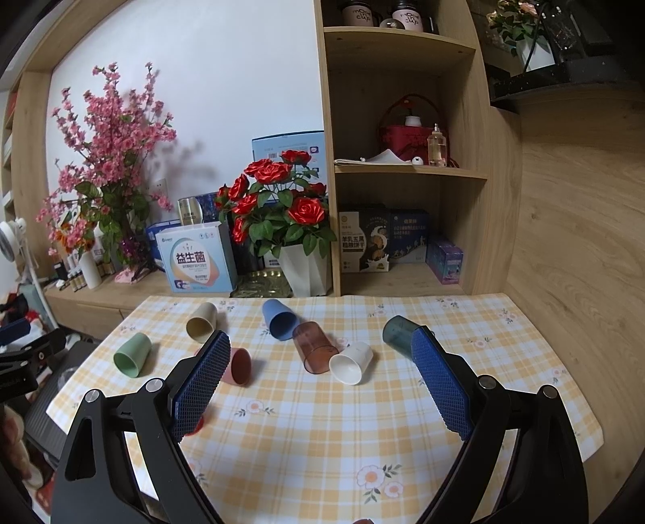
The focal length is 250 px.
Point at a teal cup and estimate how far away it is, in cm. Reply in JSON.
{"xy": [399, 333], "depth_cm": 46.1}
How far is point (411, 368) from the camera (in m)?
0.437
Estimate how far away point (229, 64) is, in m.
0.732
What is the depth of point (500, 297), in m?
0.614
